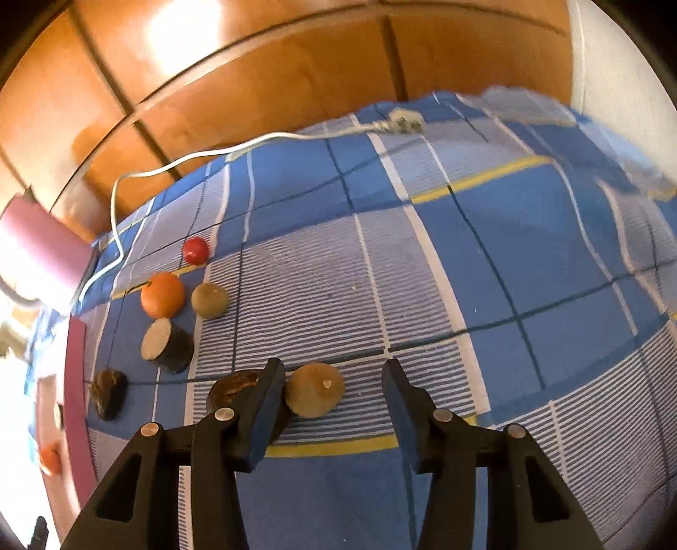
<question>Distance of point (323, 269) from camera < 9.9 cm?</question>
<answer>nope</answer>
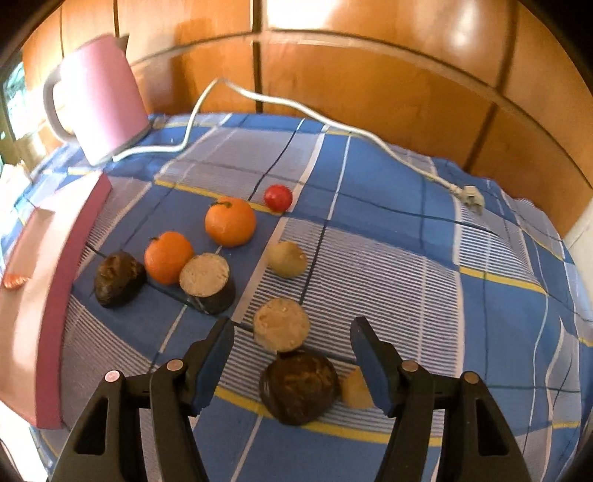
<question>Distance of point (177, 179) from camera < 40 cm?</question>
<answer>yep</answer>
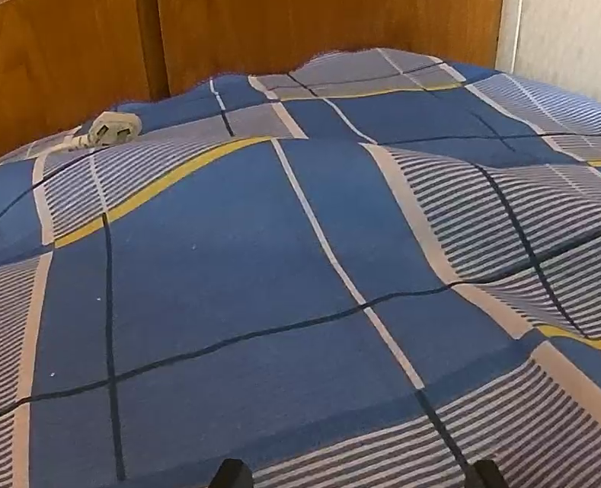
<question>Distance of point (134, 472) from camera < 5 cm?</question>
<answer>nope</answer>
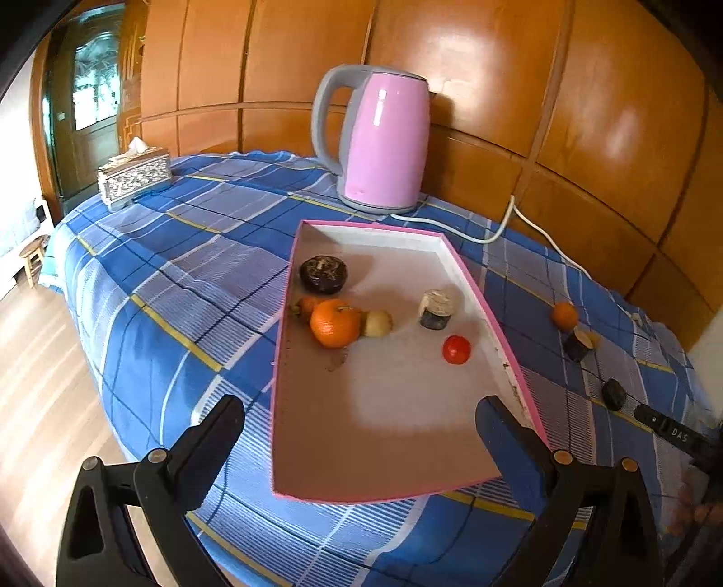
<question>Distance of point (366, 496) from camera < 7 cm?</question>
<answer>nope</answer>
